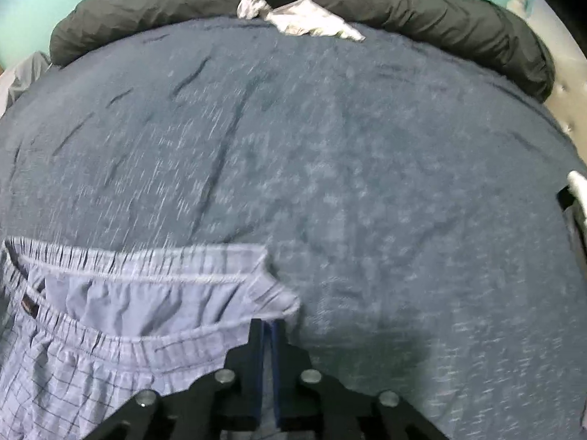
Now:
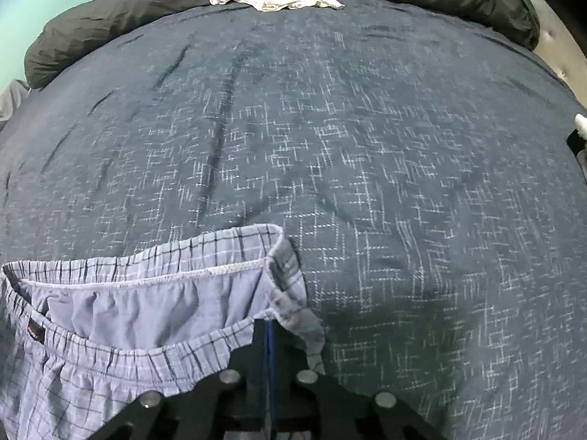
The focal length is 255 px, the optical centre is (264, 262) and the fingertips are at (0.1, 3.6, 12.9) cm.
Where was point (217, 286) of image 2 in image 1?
[199, 293]
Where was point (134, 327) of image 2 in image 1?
[123, 317]
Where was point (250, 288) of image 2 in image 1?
[226, 298]
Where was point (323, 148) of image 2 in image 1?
[310, 184]
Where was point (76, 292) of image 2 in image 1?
[74, 277]
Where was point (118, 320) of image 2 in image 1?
[109, 309]
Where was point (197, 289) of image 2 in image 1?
[182, 292]
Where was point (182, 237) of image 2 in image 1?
[176, 245]
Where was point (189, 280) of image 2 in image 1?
[177, 283]
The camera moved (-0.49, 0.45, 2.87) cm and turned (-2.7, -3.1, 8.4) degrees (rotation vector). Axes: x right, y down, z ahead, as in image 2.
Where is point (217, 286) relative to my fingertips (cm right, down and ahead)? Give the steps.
In image 1: (199, 293)
Lens distortion: small
Corrected for the turn = (199, 293) rotated by (2.7, 3.1, -8.4) degrees = (218, 289)
Shift in y = 289 - 286 = 3 px, too small to triangulate
Depth ≈ 15.0 cm
Right of the camera = (x - centre x) × depth / focal length = (217 - 264) × 15.0 / 255 = -2.8 cm
Down from the camera = (y - centre y) × depth / focal length = (286 - 262) × 15.0 / 255 = 1.4 cm
From the fingertips = (right, down, depth) - fingertips = (-2.8, 1.4, 15.0) - (0.1, 3.6, 12.9) = (-2.9, -2.2, 2.1) cm
Would closing now pinch that exact spot? no
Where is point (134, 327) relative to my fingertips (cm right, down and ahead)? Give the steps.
In image 1: (123, 317)
Lens distortion: too large to triangulate
Depth ≈ 15.1 cm
Right of the camera ≈ -8.8 cm
Down from the camera ≈ 4.4 cm
From the fingertips = (right, down, depth) - fingertips = (-8.8, 4.4, 15.1) - (0.1, 3.6, 12.9) = (-8.9, 0.8, 2.2) cm
Would closing now pinch that exact spot? no
